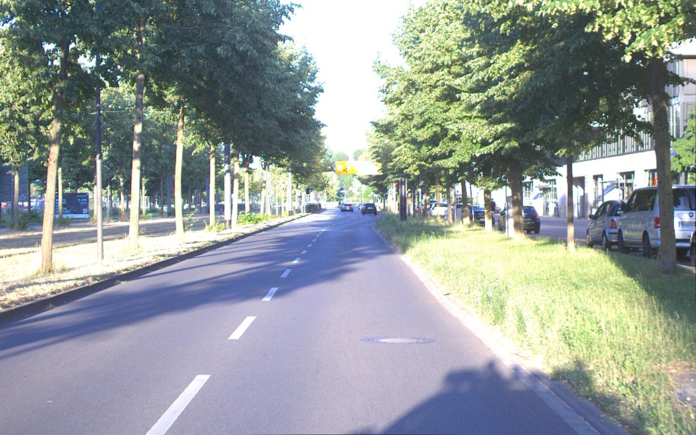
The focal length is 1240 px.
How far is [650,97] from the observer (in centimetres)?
2454

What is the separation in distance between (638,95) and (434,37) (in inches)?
664

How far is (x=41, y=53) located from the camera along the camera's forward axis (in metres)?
21.8

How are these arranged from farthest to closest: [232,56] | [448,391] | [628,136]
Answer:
[232,56], [628,136], [448,391]

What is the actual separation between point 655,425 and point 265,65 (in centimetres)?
2641

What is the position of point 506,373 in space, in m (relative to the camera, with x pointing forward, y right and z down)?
(11.40, 1.48, 1.46)

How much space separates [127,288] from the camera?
21890 mm

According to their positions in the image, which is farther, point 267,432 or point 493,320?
point 493,320

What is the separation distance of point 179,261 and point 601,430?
22.7 m

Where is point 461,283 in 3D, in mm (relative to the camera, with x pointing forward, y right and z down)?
(22066, 2051, 1243)

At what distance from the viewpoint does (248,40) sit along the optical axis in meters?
33.0

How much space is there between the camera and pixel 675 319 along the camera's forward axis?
16.1m

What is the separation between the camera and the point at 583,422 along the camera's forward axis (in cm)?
885

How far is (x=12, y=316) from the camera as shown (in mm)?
15730

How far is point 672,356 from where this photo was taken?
37.1 feet

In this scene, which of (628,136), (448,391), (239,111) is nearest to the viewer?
(448,391)

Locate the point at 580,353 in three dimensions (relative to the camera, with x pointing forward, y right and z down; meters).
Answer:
(11.45, 2.17, 1.29)

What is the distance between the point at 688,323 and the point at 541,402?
5696 millimetres

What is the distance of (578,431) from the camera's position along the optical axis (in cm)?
837

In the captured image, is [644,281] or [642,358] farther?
[644,281]

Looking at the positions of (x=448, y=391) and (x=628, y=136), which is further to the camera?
(x=628, y=136)

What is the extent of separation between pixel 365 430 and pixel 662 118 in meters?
16.9

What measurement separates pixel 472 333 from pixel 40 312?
6059 mm
